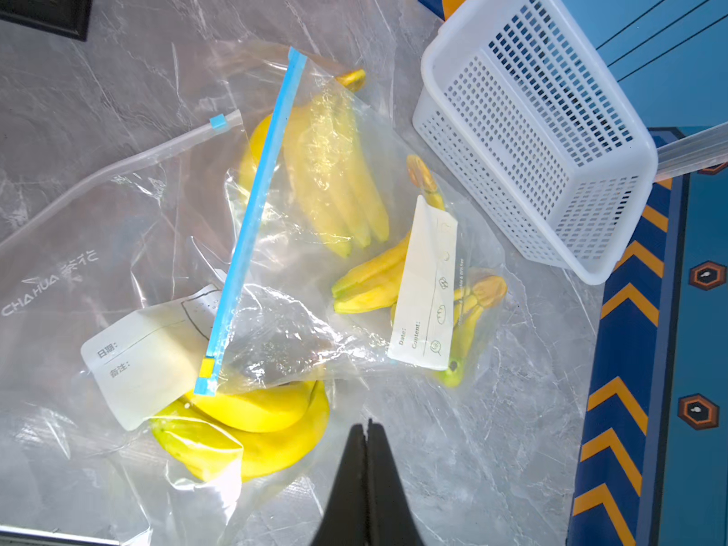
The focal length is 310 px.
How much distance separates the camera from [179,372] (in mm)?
238

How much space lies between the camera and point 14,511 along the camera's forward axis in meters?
0.27

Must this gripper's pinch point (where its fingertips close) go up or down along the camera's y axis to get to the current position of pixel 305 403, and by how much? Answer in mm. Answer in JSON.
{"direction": "down", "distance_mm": 66}

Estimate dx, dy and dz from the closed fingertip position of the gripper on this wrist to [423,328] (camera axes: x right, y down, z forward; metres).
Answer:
(0.048, -0.006, 0.161)

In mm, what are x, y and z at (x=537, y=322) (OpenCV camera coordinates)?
(276, 73, 484)

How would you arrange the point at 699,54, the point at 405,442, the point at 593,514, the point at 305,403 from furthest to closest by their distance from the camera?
the point at 593,514 > the point at 699,54 > the point at 405,442 > the point at 305,403

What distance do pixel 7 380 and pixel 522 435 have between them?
0.59 meters

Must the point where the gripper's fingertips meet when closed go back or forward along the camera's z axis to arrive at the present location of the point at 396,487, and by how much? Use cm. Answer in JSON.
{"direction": "back", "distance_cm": 2.6}

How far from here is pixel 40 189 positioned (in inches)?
11.42

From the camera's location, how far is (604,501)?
50.1cm

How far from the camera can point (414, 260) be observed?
0.880 ft

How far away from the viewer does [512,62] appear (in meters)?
0.47

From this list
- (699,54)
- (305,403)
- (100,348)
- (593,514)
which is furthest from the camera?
(593,514)

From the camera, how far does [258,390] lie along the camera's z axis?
0.26 meters

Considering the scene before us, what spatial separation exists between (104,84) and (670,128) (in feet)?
2.79

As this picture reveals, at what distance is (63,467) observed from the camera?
0.928 feet

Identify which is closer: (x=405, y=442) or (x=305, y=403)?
(x=305, y=403)

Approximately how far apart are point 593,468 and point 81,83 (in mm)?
869

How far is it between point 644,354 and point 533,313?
0.22 metres

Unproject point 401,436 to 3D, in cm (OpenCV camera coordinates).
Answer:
(4.7, 19.3, 39.3)

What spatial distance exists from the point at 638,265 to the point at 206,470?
2.434 ft

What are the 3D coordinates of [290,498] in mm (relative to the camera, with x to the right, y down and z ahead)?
(-81, 232, 344)

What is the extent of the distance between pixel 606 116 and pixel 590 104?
0.03m

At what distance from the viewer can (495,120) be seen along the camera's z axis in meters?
0.48

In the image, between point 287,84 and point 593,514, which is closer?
point 287,84

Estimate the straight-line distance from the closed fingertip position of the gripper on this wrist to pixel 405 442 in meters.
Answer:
0.34

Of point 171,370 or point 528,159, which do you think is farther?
point 528,159
